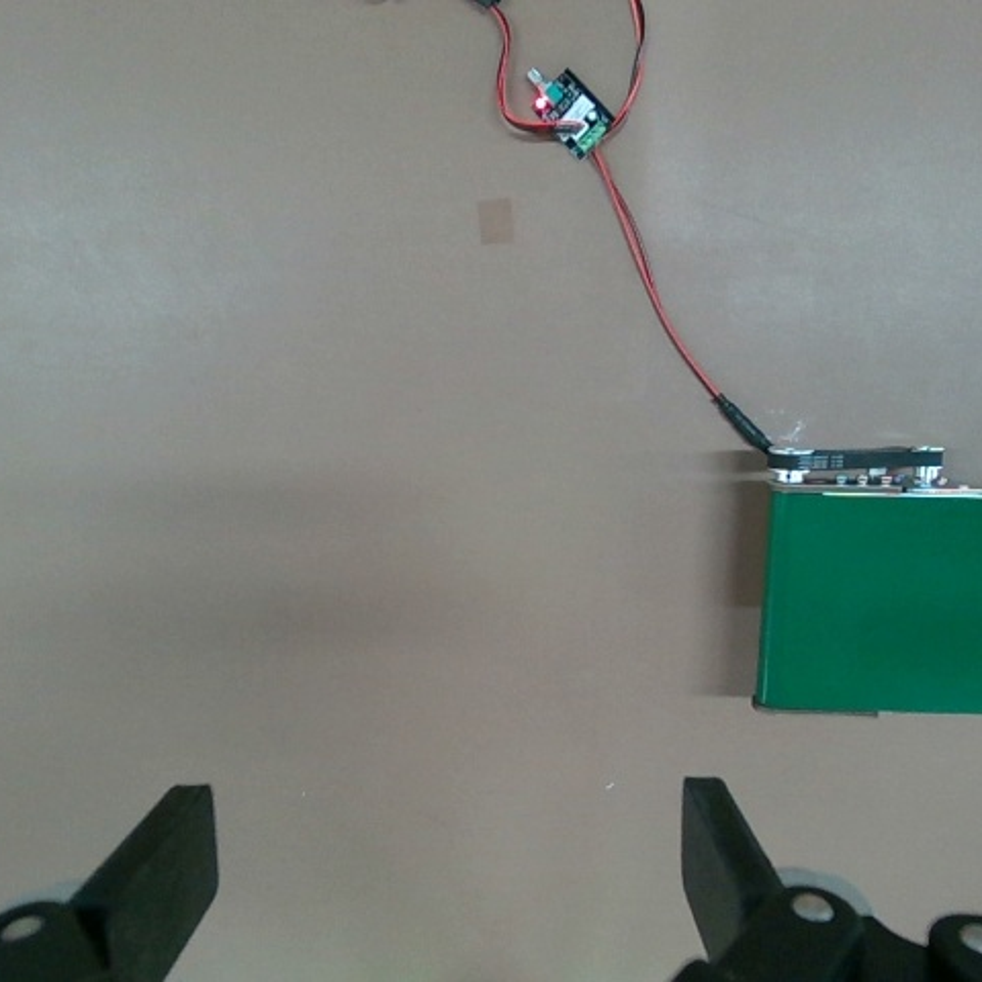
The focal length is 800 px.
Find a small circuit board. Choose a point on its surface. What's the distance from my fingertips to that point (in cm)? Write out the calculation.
Where the fingertips would meet: at (453, 799), depth ≈ 16.4 cm
Small circuit board: at (563, 97), depth ≈ 52.8 cm
Ahead = object depth - fingertip depth = 52.8 - 16.4 = 36.4 cm
Right of the fingertips ≈ 5.1 cm
Down from the fingertips ≈ -33.2 cm
Straight-line distance = √(ahead² + right² + down²) = √(36.4² + 5.1² + (-33.2)²) = 49.5 cm
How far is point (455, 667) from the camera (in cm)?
61.8
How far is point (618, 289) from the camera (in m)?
0.558
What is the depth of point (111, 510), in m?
0.612
